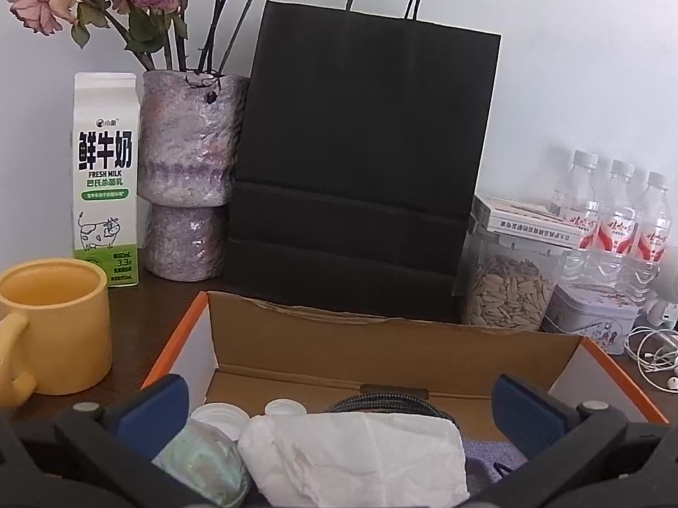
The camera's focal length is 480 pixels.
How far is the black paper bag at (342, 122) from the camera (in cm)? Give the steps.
Actual size ≈ 24.8 cm
Edges: (246, 105), (481, 147)
Size in pixels = √((481 - 246)² + (147 - 105)²) = 239 px
Distance from the camera = focal length · actual size / size in pixels = 480 · 24.8 / 239 = 49.8 cm
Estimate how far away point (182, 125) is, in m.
0.468
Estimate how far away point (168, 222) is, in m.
0.520
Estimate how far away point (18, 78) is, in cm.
56.9
